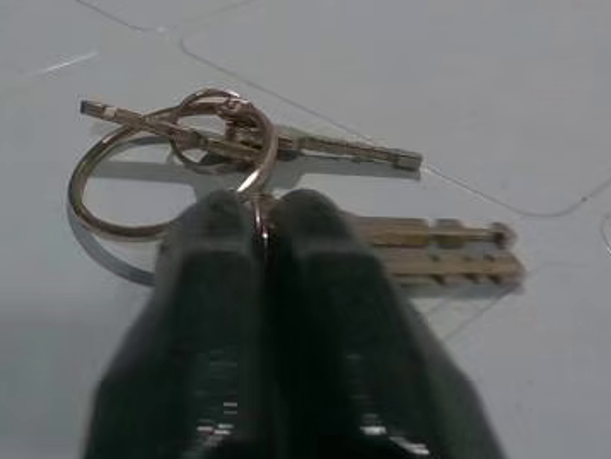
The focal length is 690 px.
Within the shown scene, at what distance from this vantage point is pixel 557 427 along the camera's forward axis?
0.103 m

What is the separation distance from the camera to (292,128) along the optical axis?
0.470 ft

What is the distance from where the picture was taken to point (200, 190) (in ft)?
0.443

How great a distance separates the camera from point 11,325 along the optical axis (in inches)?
4.20

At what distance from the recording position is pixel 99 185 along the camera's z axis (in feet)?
0.431

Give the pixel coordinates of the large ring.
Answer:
(161, 181)

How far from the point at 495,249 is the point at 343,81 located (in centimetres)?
5.9

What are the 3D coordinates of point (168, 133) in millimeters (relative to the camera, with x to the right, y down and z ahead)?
(-28, -19, 138)

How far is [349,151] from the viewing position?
0.143 meters

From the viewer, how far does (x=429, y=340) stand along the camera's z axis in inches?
3.20

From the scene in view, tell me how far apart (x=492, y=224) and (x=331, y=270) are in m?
0.059

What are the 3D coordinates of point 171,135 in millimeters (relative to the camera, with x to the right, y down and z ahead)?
(-27, -19, 138)

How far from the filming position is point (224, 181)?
137 millimetres

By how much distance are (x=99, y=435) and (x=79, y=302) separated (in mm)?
43

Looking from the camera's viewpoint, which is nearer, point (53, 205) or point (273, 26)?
point (53, 205)

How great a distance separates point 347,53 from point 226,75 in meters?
0.032

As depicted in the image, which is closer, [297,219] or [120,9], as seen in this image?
[297,219]

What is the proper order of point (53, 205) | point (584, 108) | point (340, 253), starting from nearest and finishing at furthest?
point (340, 253)
point (53, 205)
point (584, 108)
